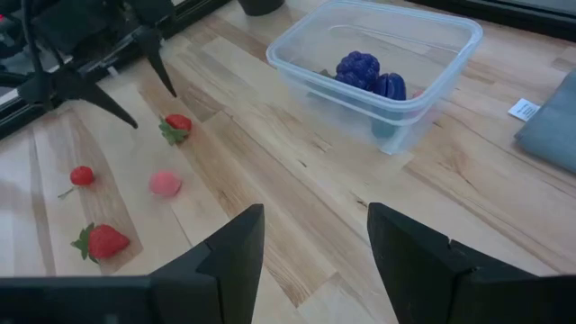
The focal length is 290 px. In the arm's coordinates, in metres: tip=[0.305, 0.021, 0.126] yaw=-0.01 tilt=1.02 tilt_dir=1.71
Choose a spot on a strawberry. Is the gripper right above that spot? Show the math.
Strawberry: at (101, 242)
Spot straight below the gripper: (347, 299)
Gap right in the picture ≈ -0.233 m
Gap up in the picture ≈ 0.057 m
Picture right, in the arm's axes = (cos(yaw), sin(yaw)) = (cos(-0.01), sin(-0.01)) = (1.000, -0.010)
Picture up, in the arm's axes = (-sin(yaw), cos(yaw)) = (0.010, 1.000)
Move = gap right × picture right + gap up × picture up = -0.233 × (1.000, -0.010) + 0.057 × (0.010, 1.000) = (-0.232, 0.059) m
Target = tip + move = (0.305, 0.021) + (-0.232, 0.059) = (0.073, 0.080) m
Distance to move = √((-0.232)² + 0.059²) = 0.239 m
Lined up (within 0.02 m)? 0.239 ≥ 0.02, so no
